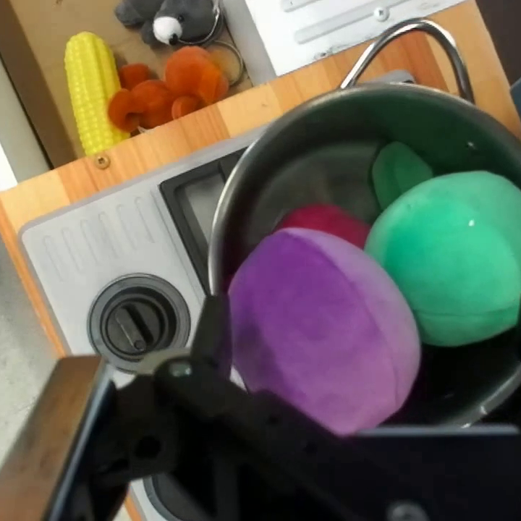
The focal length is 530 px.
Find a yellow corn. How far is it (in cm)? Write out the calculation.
Location: (93, 82)
Edges: (70, 96), (119, 87)
Apparent size = √((119 - 70)² + (96 - 87)²) = 50 px
True size ≈ 3.1 cm
Depth = focal length × true size / apparent size = 530 × 3.1 / 50 = 32.9 cm
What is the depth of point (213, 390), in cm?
10.0
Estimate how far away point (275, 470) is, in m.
0.08
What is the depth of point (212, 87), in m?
0.32
